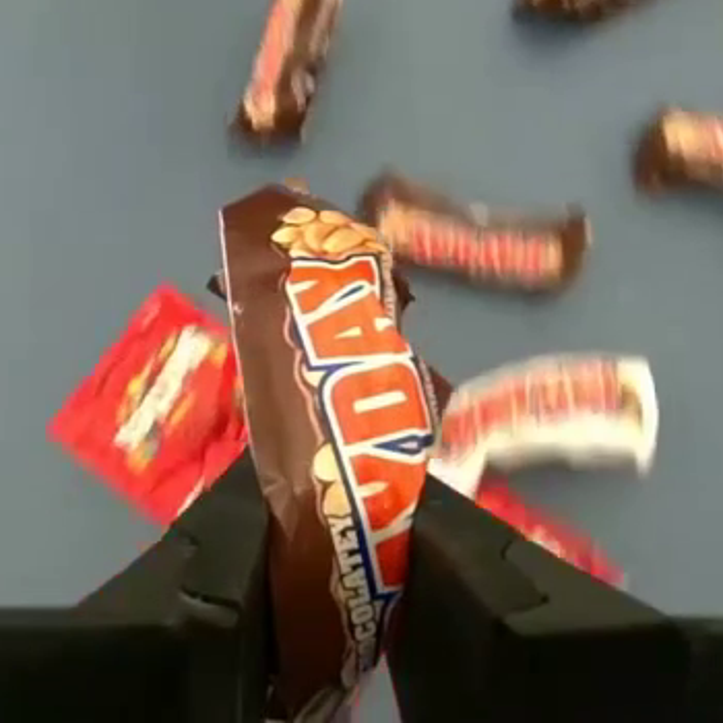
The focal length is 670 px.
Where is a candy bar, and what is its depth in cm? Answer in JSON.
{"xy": [335, 381], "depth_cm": 8.3}
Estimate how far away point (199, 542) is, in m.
0.071
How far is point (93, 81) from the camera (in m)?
0.358
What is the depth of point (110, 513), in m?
0.278
